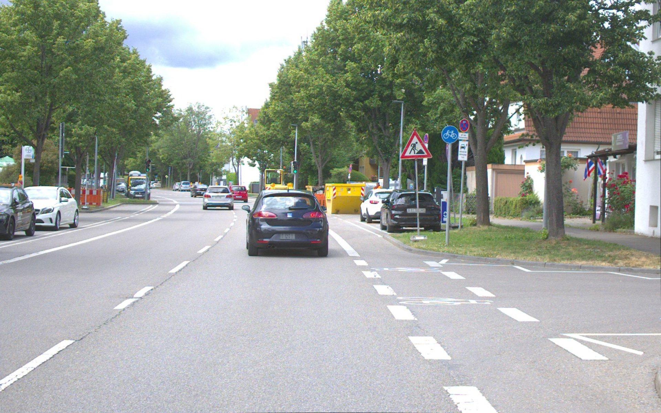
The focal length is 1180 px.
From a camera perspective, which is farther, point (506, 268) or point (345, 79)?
point (345, 79)

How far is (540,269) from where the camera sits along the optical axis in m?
22.6

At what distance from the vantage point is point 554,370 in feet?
32.8

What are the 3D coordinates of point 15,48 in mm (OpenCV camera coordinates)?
(-12378, -6062, 46634)

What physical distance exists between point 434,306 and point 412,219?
2316 centimetres

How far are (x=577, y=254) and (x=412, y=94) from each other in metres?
38.5

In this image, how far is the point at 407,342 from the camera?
1165cm

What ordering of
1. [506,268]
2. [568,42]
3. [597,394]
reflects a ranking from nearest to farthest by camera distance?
1. [597,394]
2. [506,268]
3. [568,42]

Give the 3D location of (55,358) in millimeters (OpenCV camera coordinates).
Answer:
(-2373, 1356, 10282)

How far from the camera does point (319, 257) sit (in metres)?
25.2

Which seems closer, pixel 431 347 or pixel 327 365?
pixel 327 365

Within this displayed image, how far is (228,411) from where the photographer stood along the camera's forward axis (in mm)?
7999

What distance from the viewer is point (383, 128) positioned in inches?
2653

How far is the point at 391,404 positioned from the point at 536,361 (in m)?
2.54

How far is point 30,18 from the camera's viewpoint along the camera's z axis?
47.6 meters

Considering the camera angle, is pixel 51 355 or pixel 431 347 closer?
pixel 51 355

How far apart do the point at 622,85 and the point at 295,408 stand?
1982 cm

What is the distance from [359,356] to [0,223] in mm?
22013

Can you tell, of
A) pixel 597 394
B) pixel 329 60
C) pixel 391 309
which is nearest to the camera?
pixel 597 394

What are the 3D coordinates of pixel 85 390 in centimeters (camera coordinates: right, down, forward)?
(-180, 138, 873)

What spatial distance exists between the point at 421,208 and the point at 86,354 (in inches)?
1110

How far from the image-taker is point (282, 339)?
11689 mm

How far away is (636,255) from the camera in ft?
82.0
